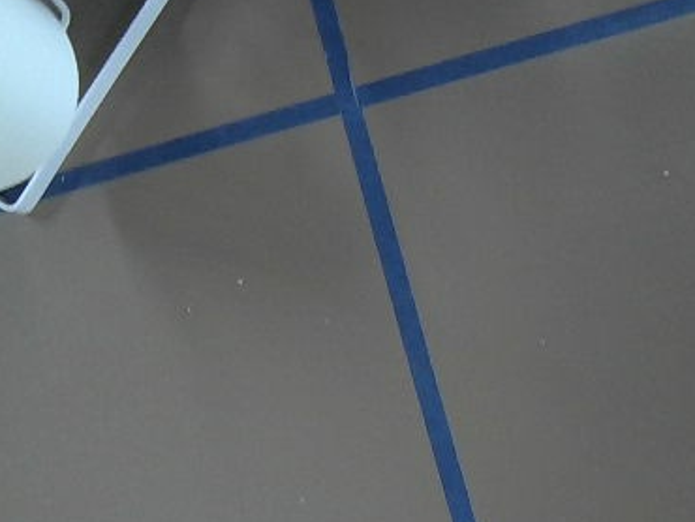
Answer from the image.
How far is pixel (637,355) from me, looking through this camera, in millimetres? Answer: About 376 mm.
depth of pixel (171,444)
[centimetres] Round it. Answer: About 39 cm.
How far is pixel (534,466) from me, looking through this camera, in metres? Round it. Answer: About 0.38 m.
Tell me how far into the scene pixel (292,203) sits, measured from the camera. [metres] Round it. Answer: About 0.39 m.
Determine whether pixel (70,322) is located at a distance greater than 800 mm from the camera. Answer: No.
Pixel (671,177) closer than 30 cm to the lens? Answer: No.
